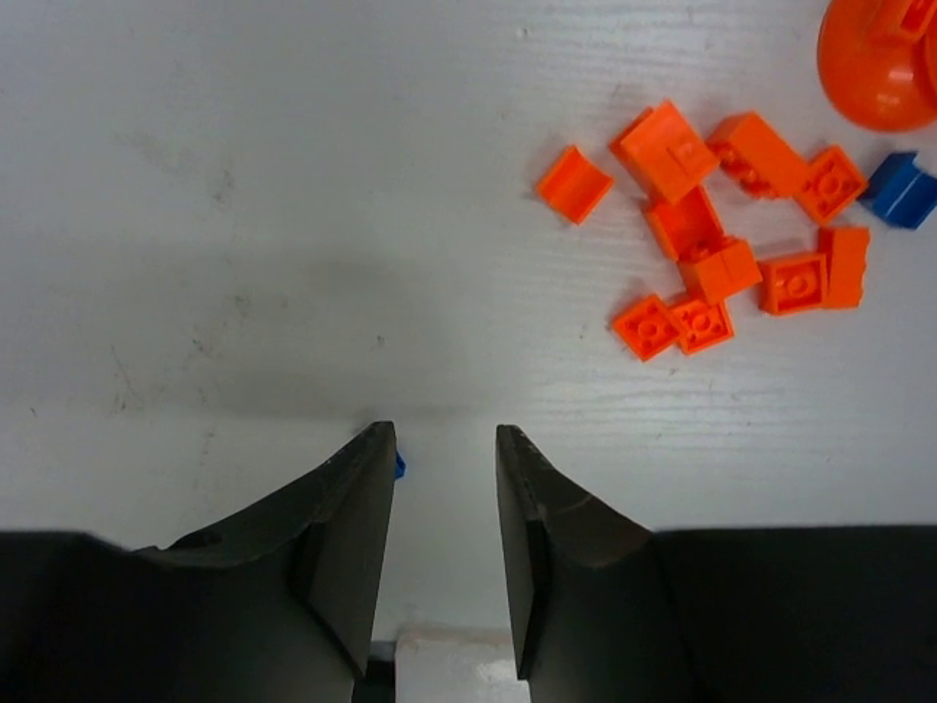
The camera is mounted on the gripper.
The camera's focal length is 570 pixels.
how far is the blue brick near (899, 196) off the gripper centerline, left or right?
a: left by 0.126 m
b: right by 0.126 m
Answer: b: right by 0.126 m
Quick one: depth of the blue brick near (899, 196)?
a: 0.158 m
b: 0.400 m
c: 0.100 m
d: 0.252 m
Answer: a: 0.158 m
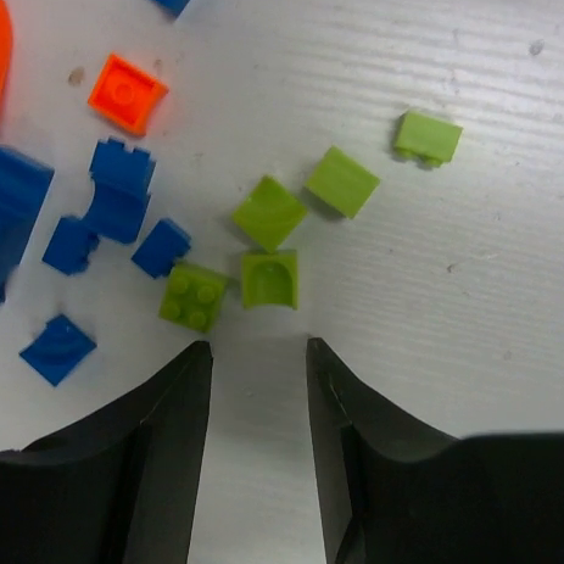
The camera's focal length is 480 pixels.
how far is the blue brick near (168, 241) off the gripper centerline, left or right?
a: right by 0.026 m
b: left by 0.026 m
Answer: b: left by 0.026 m
Quick one: depth of the blue brick near (168, 241)?
a: 0.268 m
b: 0.142 m
c: 0.039 m
d: 0.075 m
Answer: b: 0.142 m
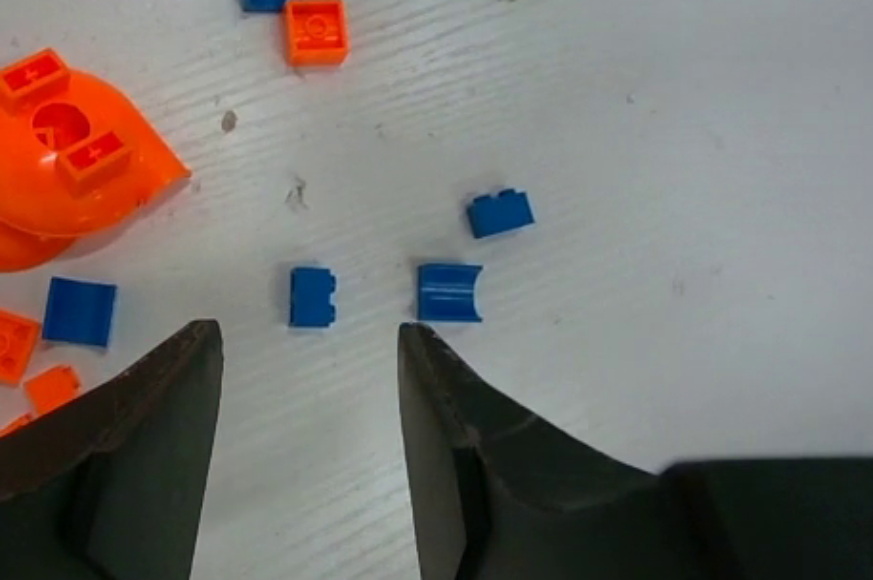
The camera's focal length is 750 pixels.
how far is the blue brick near (79, 317) off the gripper centerline, left or right?
a: right by 0.061 m
b: left by 0.061 m
Answer: b: left by 0.061 m
Quick one: depth of the blue brick near (79, 317)?
a: 0.488 m
b: 0.300 m
c: 0.184 m
Answer: c: 0.184 m
